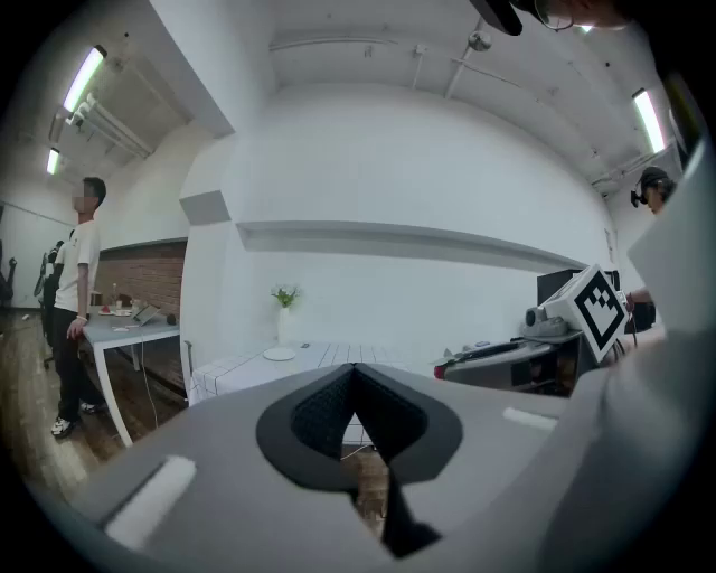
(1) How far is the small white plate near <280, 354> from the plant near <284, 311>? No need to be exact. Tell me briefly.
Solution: I get 0.28 metres.
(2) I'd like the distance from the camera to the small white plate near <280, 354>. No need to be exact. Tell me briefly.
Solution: Around 0.73 metres.
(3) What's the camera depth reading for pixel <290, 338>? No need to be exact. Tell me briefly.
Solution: Around 1.03 metres.
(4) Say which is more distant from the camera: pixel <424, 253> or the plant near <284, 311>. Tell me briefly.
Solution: Pixel <424, 253> is further away.
